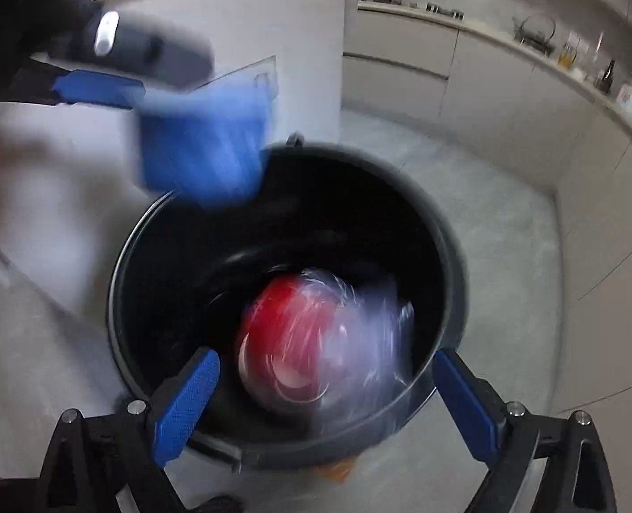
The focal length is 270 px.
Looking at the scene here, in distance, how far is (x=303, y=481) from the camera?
0.56 metres

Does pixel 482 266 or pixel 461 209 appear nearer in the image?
pixel 482 266

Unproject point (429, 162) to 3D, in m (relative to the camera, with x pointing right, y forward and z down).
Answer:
(0.615, 1.347, -0.526)

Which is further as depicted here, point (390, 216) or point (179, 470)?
point (179, 470)

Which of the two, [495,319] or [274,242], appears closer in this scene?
[274,242]

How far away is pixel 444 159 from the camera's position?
1.37 meters

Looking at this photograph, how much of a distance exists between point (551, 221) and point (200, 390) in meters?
1.74

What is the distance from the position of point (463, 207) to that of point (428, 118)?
0.70m

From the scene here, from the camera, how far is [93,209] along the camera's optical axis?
0.23 metres

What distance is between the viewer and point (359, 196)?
0.793 ft

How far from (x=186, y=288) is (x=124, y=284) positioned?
0.290 ft

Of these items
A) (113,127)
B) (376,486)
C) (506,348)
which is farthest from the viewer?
(506,348)

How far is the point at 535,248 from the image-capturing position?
39.71 inches

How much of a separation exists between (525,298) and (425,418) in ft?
2.13

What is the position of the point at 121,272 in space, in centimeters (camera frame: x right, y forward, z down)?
(-14.9, 17.2, 1.0)

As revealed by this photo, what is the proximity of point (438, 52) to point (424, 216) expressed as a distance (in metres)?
1.53

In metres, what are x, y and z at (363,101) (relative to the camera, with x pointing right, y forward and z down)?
(0.306, 1.608, -1.045)

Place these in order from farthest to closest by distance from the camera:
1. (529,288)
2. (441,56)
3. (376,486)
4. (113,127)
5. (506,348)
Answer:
1. (441,56)
2. (529,288)
3. (506,348)
4. (376,486)
5. (113,127)

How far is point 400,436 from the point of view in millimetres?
627

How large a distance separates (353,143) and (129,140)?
53.71 inches

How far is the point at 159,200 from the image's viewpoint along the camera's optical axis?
0.21 metres

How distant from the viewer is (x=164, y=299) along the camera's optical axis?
0.733 feet

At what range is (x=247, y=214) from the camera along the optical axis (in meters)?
0.28
